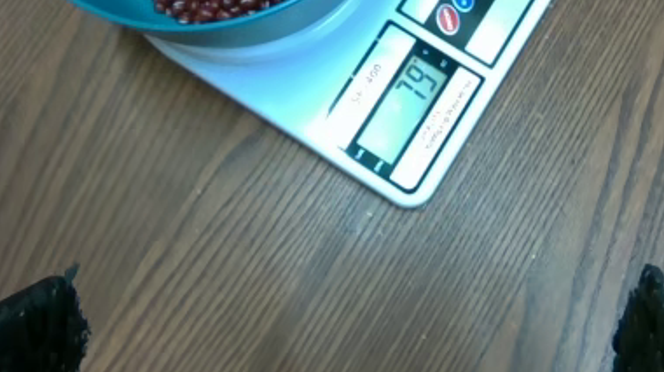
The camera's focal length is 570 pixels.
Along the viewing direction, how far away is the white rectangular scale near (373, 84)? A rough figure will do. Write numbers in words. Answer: twenty-eight centimetres
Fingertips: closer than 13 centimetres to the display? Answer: no
